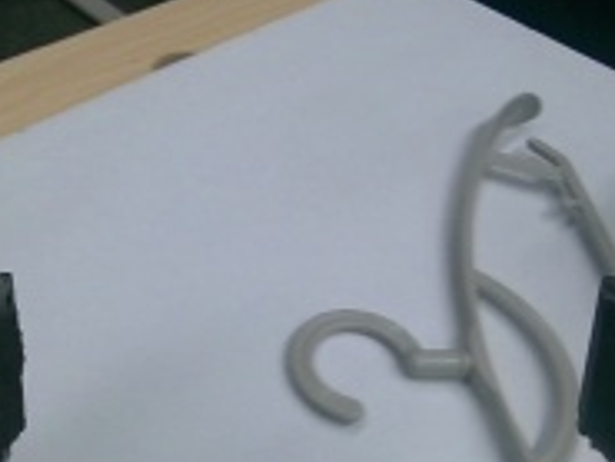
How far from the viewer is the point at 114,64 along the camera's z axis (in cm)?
53.1

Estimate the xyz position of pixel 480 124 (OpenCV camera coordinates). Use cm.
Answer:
(11.5, -7.1, 50.7)

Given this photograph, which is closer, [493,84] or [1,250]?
[1,250]

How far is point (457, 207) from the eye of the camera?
17.29 inches

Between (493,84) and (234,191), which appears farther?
(493,84)

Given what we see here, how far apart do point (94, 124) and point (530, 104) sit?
0.934ft

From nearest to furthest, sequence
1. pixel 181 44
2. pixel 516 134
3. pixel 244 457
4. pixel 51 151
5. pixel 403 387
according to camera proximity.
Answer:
pixel 244 457 → pixel 403 387 → pixel 51 151 → pixel 516 134 → pixel 181 44

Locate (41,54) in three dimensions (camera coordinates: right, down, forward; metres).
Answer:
(-0.198, -0.131, 0.526)

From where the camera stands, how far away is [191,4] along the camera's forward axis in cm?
61.2

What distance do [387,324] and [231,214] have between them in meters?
0.11

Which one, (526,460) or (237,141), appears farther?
(237,141)

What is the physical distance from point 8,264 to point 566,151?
36.1 cm

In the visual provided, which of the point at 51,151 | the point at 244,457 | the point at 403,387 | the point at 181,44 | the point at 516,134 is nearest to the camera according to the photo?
the point at 244,457

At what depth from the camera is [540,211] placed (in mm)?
450

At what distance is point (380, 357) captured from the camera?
13.69 inches

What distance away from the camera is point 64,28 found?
71.61 inches

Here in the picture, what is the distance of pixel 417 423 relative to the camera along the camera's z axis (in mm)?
325

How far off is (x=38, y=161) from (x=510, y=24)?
0.41 m

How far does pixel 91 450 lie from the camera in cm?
28.5

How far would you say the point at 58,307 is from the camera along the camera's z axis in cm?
33.5

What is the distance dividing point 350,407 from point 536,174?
0.728ft

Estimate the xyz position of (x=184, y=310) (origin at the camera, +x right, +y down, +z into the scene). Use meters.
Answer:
(-0.060, 0.039, 0.347)

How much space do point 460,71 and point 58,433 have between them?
39.6cm
